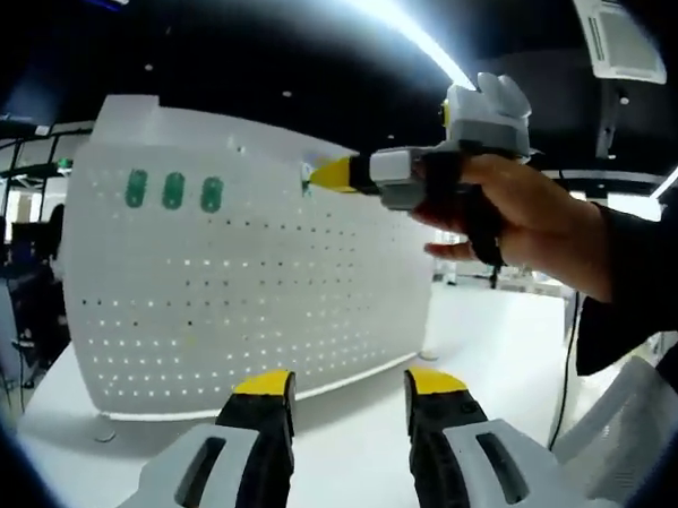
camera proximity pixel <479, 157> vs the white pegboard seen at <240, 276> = pixel <479, 157>
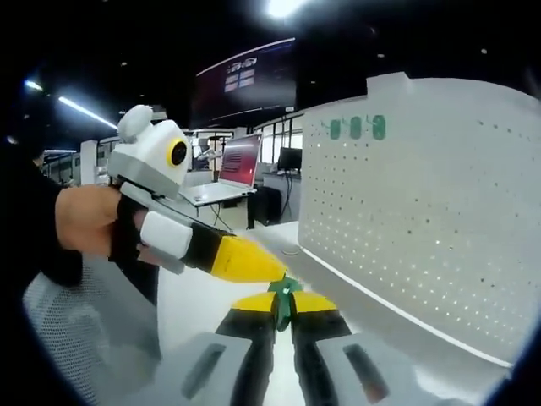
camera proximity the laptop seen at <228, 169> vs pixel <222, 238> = pixel <222, 238>
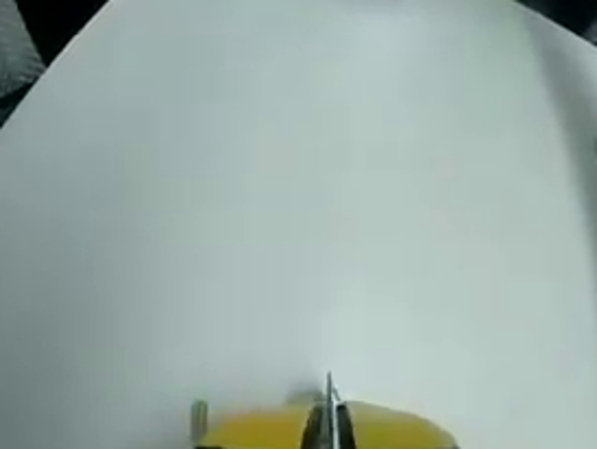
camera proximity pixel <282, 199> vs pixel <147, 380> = pixel <147, 380>
